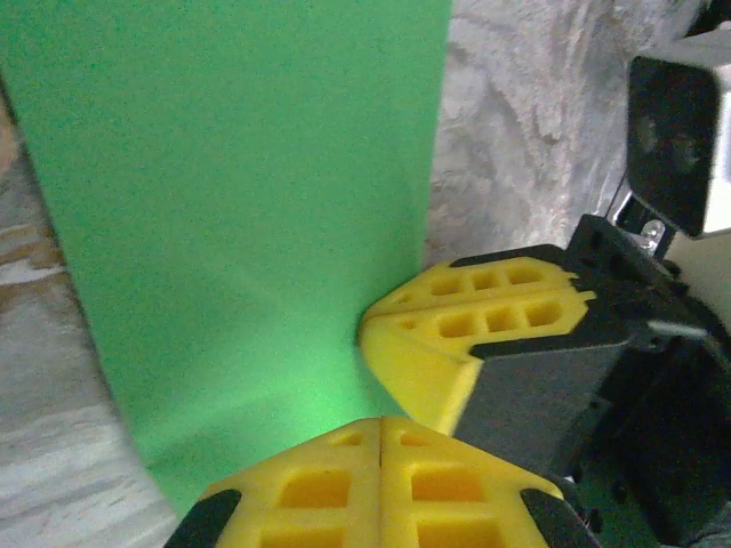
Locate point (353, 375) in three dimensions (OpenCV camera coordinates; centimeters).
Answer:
(-0.6, 3.3, 15.0)

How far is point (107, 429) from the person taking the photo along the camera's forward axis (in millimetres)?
87

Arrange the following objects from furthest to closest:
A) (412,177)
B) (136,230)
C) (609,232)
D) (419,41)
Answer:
(609,232), (412,177), (419,41), (136,230)

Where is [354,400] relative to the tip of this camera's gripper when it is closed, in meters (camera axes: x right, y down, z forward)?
(-0.007, 0.009, 0.064)

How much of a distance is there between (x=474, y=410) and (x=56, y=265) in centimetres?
9.9

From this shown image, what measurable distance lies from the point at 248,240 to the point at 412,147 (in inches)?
2.22

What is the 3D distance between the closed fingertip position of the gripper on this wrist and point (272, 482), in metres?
0.031

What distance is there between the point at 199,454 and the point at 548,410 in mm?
91

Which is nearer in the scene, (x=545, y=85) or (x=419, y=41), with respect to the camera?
(x=419, y=41)

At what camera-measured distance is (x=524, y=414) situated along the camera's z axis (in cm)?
12.1

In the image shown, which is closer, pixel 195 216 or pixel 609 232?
pixel 195 216

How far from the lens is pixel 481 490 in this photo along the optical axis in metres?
0.066

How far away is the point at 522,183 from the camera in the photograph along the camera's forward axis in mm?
196

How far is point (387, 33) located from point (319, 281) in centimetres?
6.2

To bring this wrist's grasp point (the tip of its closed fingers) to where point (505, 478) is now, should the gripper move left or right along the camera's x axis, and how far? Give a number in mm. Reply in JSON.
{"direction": "right", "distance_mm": 19}

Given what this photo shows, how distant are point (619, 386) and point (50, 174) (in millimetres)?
140

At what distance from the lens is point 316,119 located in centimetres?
9.6

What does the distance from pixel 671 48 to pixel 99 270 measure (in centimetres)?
14.2

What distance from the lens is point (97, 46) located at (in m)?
0.062

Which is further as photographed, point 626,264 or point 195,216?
point 626,264

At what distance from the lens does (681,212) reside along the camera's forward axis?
0.379 ft

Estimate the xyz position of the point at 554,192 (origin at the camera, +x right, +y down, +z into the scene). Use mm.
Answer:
(95, -43, 232)

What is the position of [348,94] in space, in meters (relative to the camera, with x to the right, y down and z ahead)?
(-0.005, -0.040, 0.100)

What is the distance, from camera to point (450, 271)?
148mm

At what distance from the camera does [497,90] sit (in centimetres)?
14.9

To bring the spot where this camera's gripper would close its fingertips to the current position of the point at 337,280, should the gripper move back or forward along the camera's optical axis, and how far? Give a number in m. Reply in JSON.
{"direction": "forward", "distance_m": 0.030}

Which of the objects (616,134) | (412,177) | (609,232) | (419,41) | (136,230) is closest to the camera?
(136,230)
